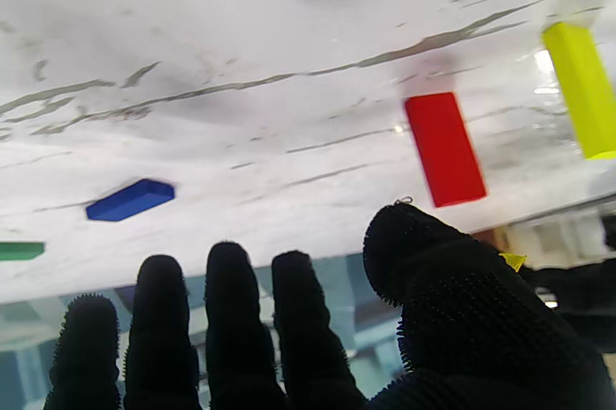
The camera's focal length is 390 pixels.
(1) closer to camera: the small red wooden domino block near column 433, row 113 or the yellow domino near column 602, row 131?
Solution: I'd say the yellow domino.
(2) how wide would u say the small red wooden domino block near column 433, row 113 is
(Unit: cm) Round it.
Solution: Somewhere near 2 centimeters.
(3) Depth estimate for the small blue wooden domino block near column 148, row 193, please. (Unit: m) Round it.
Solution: Close to 0.17 meters.
